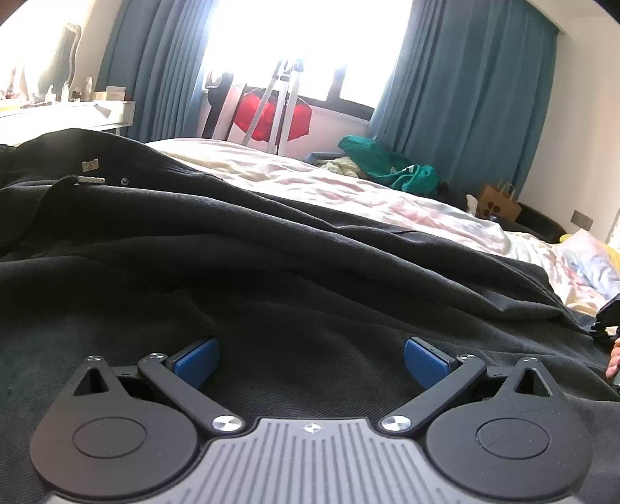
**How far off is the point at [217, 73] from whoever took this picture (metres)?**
Roughly 1.5 metres.

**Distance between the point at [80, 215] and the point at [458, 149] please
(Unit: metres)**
2.0 metres or so.

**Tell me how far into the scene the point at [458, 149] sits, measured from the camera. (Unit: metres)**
1.6 metres or so.

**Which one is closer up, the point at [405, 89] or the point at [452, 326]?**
The point at [452, 326] is in front.

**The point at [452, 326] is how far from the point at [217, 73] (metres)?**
The distance is about 2.0 metres.

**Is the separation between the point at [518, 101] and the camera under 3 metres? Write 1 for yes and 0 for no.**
1

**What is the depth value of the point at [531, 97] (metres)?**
Looks like 1.4 metres.

